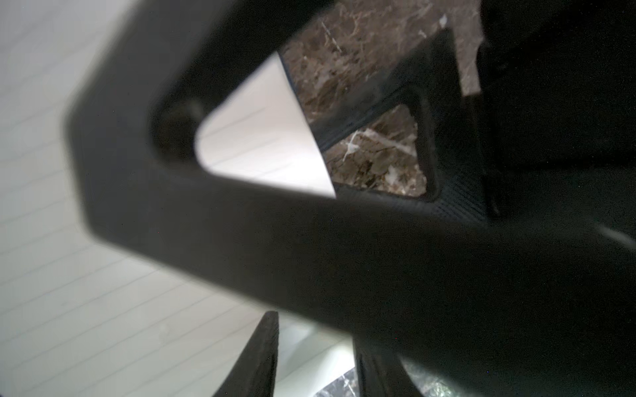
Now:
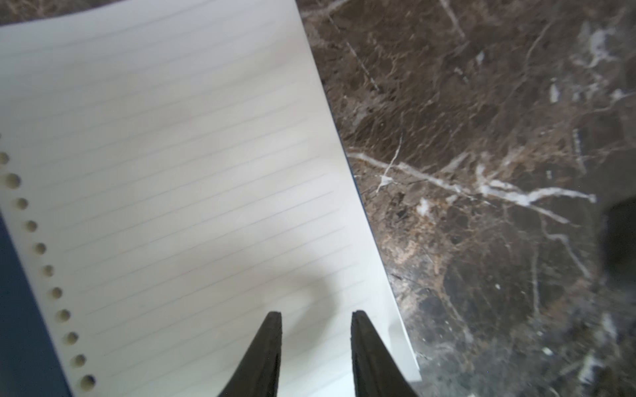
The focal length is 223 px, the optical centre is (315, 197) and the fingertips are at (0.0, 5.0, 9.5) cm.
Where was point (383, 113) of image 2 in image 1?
[346, 76]
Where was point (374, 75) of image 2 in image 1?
[335, 35]
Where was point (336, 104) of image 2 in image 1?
[295, 65]
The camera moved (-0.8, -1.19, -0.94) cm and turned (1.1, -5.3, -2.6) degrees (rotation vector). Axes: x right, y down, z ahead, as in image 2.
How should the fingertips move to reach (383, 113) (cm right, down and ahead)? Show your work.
Same point in image 1: (346, 76)
Lens distortion: small
Corrected for the turn = (346, 76) rotated by (-1.1, 5.3, 2.6) degrees = (372, 81)
Disparity in y = 81 - 113 = -32 px
Pixels from centre = 81 - 197 = -116 px
Depth = (focal length * move down - pixels from centre * move ahead) / disparity = (223 * (-1.19) - (-116) * (-0.94)) / (-32) = (-265.37 - 109.04) / (-32) = -374.41 / (-32) = 11.7 cm
Right of the camera: about 3.5 cm
Down from the camera: about -4.1 cm
Offset = (right, down, depth) - fingertips = (3.5, -4.1, 11.7) - (0.0, 5.0, 9.5) = (3.5, -9.1, 2.2) cm
Would the fingertips close on that exact spot? no
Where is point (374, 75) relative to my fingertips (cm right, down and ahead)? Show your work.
Same point in image 1: (335, 35)
Lens distortion: small
Corrected for the turn = (335, 35) rotated by (-1.1, 5.3, 2.6) degrees = (363, 41)
Disparity in y = 41 - 75 = -34 px
Pixels from centre = 41 - 197 = -156 px
Depth = (focal length * move down - pixels from centre * move ahead) / disparity = (223 * (-1.19) - (-156) * (-0.94)) / (-34) = (-265.37 - 146.64) / (-34) = -412.01 / (-34) = 12.1 cm
Right of the camera: about 3.2 cm
Down from the camera: about -6.2 cm
Offset = (right, down, depth) - fingertips = (3.2, -6.2, 12.1) - (0.0, 5.0, 9.5) = (3.2, -11.2, 2.6) cm
Would the fingertips close on that exact spot? no
